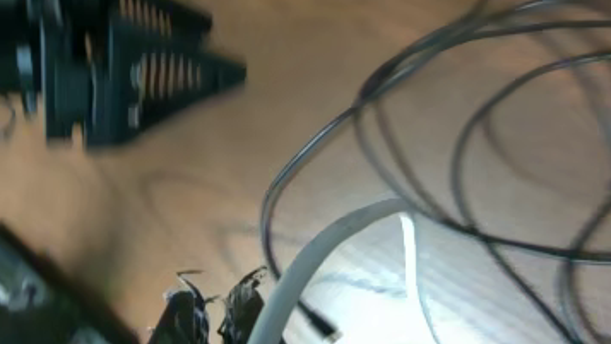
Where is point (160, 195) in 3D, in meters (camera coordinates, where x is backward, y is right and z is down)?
(-0.577, -0.155, 0.026)

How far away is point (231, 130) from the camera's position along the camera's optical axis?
53.1cm

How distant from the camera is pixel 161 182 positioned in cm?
57.6

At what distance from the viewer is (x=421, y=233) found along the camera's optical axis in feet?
1.462

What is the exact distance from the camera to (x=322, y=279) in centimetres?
48.6

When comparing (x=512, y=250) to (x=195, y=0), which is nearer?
(x=512, y=250)

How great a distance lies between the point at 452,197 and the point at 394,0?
0.526ft

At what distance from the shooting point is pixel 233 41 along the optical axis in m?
0.530

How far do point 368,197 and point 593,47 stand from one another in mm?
185

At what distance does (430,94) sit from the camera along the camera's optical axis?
442 millimetres

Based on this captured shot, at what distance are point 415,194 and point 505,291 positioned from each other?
0.090 metres

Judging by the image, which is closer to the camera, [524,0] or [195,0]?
[524,0]

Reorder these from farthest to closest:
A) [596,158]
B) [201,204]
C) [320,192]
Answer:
[201,204], [320,192], [596,158]

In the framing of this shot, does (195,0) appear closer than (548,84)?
No

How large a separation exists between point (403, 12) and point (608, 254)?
0.218 meters

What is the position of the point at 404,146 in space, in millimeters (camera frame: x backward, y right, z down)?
(-452, 75, -21)

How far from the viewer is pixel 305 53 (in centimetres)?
49.3

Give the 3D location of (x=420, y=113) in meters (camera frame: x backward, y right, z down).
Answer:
(-0.446, 0.085, -0.045)

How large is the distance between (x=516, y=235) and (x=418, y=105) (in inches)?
4.53

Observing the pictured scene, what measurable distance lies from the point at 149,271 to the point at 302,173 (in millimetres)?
213

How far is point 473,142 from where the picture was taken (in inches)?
16.84

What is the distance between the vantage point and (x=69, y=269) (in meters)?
0.652

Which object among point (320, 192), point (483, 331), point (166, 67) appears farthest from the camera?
point (320, 192)
